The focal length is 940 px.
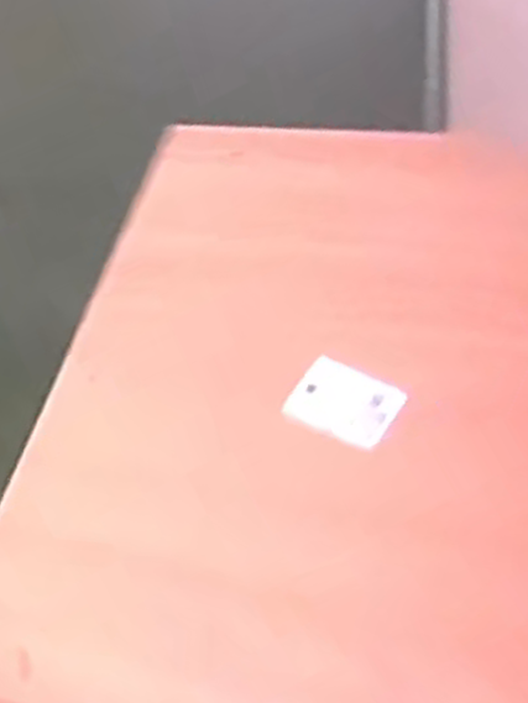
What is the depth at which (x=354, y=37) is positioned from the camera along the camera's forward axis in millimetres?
1385

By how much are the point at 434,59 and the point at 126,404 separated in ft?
3.199

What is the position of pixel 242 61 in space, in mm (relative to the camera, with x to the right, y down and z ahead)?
(-33, -405, 1441)

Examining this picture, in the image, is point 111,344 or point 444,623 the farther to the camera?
point 111,344

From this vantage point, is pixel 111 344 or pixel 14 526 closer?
pixel 14 526

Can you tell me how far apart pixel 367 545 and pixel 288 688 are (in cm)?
8.5

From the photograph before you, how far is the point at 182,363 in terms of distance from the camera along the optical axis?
1.897ft

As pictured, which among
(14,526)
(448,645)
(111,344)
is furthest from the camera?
(111,344)

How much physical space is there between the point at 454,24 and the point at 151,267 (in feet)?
3.765

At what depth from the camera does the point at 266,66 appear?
1.426 m

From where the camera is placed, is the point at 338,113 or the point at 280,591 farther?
the point at 338,113

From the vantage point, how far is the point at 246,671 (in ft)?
1.486

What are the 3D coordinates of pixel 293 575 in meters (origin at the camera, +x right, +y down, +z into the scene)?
(0.016, 0.115, 0.471)

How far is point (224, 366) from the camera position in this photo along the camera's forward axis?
572 mm

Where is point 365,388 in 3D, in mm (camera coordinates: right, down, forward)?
(57, 22, 537)

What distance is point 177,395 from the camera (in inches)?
22.20

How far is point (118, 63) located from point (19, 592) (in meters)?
1.189

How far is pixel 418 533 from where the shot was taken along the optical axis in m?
0.477

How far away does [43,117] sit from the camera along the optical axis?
1.578 m

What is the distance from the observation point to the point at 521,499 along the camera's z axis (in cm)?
47.8

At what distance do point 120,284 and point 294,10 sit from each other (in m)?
0.915

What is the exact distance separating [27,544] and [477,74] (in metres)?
1.307

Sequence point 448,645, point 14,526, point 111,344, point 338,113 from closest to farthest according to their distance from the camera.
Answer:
point 448,645 < point 14,526 < point 111,344 < point 338,113
